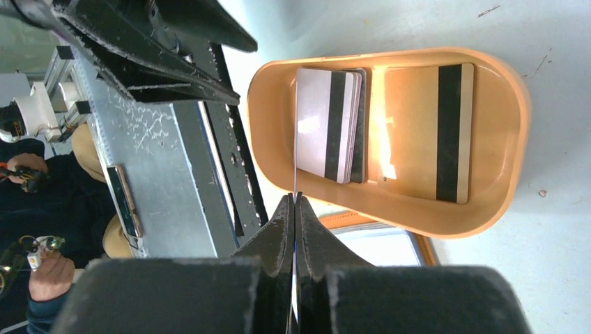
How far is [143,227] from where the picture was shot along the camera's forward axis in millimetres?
632

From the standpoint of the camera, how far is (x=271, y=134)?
26.3cm

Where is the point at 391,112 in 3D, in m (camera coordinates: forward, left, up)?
(0.212, -0.066, 0.039)

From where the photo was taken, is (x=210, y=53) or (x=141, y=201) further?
(x=141, y=201)

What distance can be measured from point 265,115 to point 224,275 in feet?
0.761

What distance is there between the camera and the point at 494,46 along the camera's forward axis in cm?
16.4

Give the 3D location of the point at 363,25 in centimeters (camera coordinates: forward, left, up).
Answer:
(21.0, -4.6, 10.0)

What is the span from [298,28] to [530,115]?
17.5 cm

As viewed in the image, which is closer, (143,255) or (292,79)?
(292,79)

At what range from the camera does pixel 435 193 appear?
0.202m

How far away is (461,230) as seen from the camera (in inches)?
6.26

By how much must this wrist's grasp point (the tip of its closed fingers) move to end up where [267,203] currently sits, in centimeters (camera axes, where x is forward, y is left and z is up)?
(18.5, 3.3, -2.4)

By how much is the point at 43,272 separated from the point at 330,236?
0.954m

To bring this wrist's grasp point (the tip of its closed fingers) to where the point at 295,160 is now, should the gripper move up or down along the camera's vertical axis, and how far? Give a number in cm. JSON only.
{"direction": "up", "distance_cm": 2.3}

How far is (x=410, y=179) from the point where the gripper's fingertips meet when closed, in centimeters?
10.5

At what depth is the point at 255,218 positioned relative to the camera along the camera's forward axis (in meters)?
0.355

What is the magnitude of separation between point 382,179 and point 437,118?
6.1 centimetres

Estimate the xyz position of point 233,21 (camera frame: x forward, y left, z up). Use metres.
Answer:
(0.227, 0.049, 0.111)

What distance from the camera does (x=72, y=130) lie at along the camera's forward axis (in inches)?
31.58

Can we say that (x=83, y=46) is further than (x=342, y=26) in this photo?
No

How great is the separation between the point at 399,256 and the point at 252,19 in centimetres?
24.4

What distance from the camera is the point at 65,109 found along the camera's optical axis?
0.758 meters

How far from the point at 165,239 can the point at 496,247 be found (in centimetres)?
53.8

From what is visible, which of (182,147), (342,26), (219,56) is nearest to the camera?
(342,26)

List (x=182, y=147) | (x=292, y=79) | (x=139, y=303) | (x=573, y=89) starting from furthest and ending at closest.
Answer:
(x=182, y=147), (x=292, y=79), (x=573, y=89), (x=139, y=303)

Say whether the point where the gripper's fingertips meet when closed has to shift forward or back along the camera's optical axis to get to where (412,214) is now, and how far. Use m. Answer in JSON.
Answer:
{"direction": "forward", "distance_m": 0.041}

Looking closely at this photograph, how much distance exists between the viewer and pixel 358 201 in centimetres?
21.8
